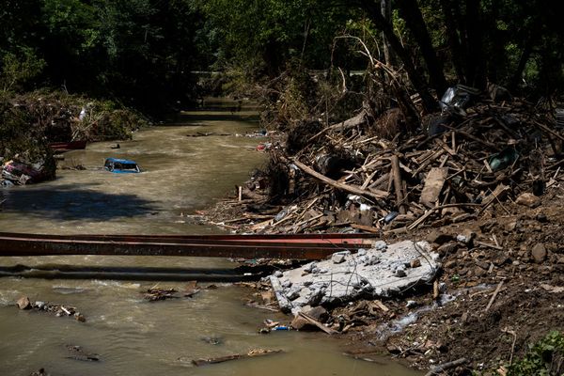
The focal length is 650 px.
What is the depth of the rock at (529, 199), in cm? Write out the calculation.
Edge pixels: (517, 197), (540, 203)
Physical size ≈ 35.1 cm
Size in pixels = √((540 − 517)² + (203 − 197)²) = 24 px
Depth = focal length × physical size / size in pixels = 650 × 35.1 / 24 = 950.6 cm
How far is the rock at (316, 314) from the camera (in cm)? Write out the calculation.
Edge pixels: (304, 307), (327, 319)
Physical size ≈ 31.0 cm
Size in pixels = √((327 − 304)² + (319 − 307)²) = 26 px
Depth = focal length × physical size / size in pixels = 650 × 31.0 / 26 = 775.0 cm
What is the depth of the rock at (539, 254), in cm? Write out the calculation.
Edge pixels: (539, 242), (539, 263)
Physical size ≈ 24.5 cm
Size in pixels = 263 − 242 = 21 px
Depth = focal length × physical size / size in pixels = 650 × 24.5 / 21 = 758.3 cm
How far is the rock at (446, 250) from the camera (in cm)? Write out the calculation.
Edge pixels: (438, 253), (457, 244)
Physical size ≈ 28.0 cm
Size in pixels = √((457 − 438)² + (253 − 244)²) = 21 px
Depth = focal length × physical size / size in pixels = 650 × 28.0 / 21 = 866.7 cm
